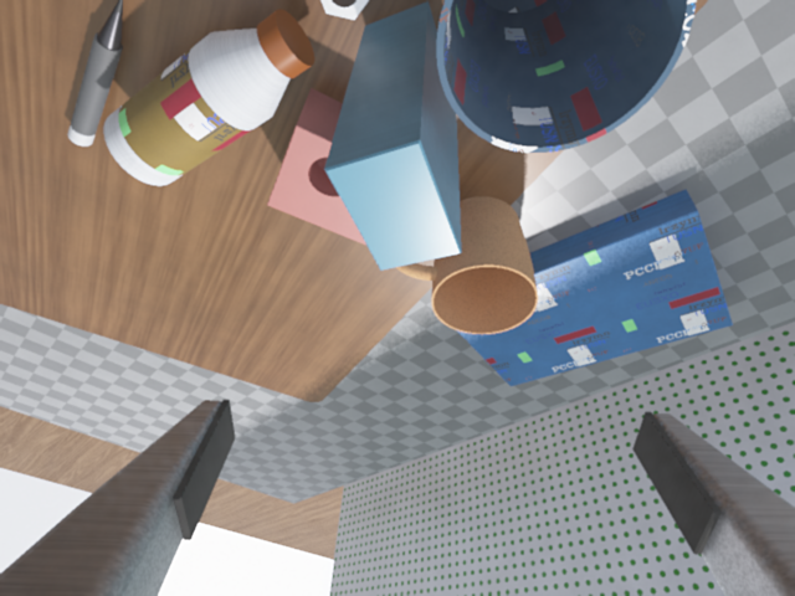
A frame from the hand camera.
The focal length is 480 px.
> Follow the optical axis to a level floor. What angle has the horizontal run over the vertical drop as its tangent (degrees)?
49
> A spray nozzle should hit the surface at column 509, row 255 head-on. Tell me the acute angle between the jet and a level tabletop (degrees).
1
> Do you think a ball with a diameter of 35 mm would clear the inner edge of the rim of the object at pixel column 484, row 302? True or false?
True.
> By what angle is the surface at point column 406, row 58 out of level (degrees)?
90
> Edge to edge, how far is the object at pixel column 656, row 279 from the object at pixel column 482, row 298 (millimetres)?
10
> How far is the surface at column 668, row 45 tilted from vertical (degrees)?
5
